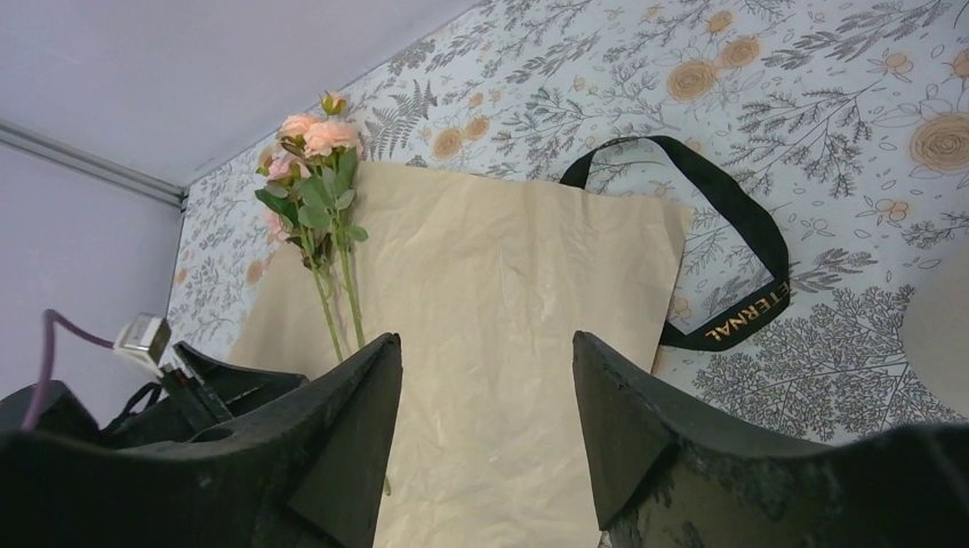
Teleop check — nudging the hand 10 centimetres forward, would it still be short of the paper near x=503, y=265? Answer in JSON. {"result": true}
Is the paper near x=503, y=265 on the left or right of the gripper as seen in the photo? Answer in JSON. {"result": "right"}
